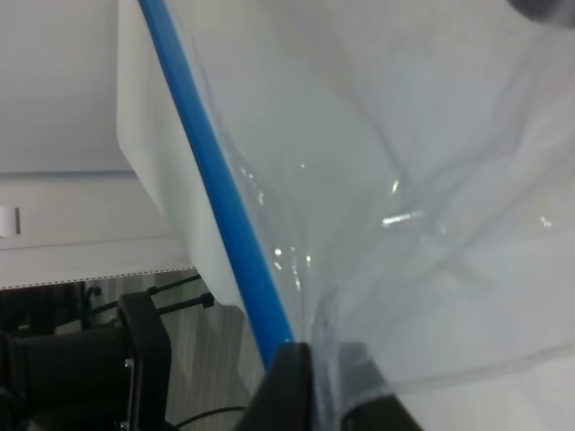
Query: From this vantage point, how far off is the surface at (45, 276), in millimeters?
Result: 1536 millimeters
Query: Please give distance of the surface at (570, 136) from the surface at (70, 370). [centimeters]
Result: 18.1 centimeters
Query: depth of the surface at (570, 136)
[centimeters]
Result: 21.4 centimeters
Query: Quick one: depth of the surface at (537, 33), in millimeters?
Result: 229 millimeters
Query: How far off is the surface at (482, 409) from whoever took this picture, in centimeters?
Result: 25.9 centimeters
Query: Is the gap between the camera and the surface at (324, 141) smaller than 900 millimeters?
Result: yes
